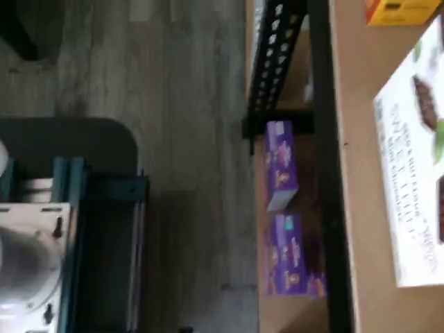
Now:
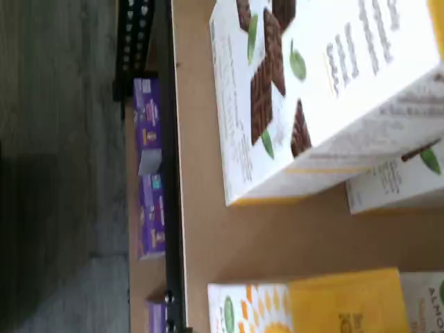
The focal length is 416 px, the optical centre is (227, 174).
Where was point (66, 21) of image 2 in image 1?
[201, 67]
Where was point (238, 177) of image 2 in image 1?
[417, 266]
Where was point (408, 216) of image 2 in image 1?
out of view
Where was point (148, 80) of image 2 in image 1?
[281, 123]
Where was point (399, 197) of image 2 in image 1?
out of view
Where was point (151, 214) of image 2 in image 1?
[284, 255]
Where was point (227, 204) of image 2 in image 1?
[399, 285]
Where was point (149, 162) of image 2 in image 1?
[279, 201]
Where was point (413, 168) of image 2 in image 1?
out of view
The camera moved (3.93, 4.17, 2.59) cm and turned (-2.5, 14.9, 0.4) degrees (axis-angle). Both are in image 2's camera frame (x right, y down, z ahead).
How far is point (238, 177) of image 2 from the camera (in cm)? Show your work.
Same point in image 1: (417, 266)
Lens distortion: small
With the camera's turn undone = (417, 266) rotated by (2.5, -14.9, -0.4) degrees = (297, 240)
Disparity in y = 240 − 177 = 63 px
Pixels from centre = 240 − 174 = 66 px
Depth = (focal length × move down − pixels from centre × move ahead) ÷ disparity = (416 × 4.17 − 66 × 2.59) ÷ 63 = (1734.72 − 170.94) ÷ 63 = 1563.78 ÷ 63 = 24.8 cm
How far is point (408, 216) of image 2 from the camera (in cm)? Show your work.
Same point in image 1: out of view, so can't triangulate
Depth ≈ 32.0 cm
